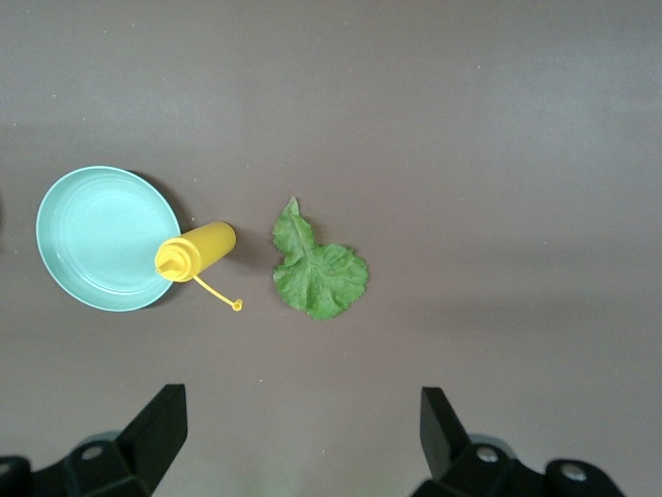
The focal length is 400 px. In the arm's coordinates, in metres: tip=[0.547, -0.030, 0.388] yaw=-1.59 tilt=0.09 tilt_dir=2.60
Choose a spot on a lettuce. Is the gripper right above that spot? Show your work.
Lettuce: pixel (316, 272)
Going straight down, the gripper lands at: (335, 239)
Error right in the image ≈ -0.026 m
Error up in the image ≈ -0.045 m
Image right, in the arm's axes = (cos(yaw), sin(yaw)) = (cos(-1.59), sin(-1.59)) = (-0.019, -1.000)
Image up, in the arm's axes = (-sin(yaw), cos(yaw)) = (1.000, -0.019)
Move = error right × image right + error up × image up = -0.026 × (-0.019, -1.000) + (-0.045) × (1.000, -0.019) = (-0.045, 0.027) m
Goal = tip + move = (0.547, -0.030) + (-0.045, 0.027) = (0.502, -0.003) m
Length of the move = √((-0.045)² + 0.027²) = 0.052 m
Lined up (within 0.02 m)? 0.052 ≥ 0.02, so no
